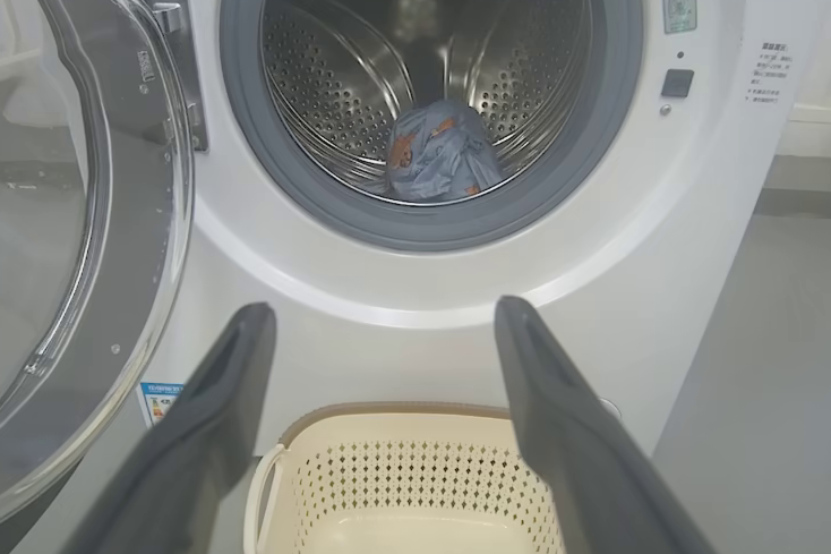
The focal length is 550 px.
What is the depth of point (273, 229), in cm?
49.7
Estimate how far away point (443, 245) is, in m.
0.510
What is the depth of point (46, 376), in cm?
30.7
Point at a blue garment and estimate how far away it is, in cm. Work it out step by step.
Location: (443, 168)
Endpoints: (388, 170), (487, 137)
Apparent span = sqrt((487 - 388)^2 + (170 - 137)^2) = 104 px
Real span: about 11.5 cm
Distance from the camera = focal length * real span / apparent span = 550 * 11.5 / 104 = 60.8 cm
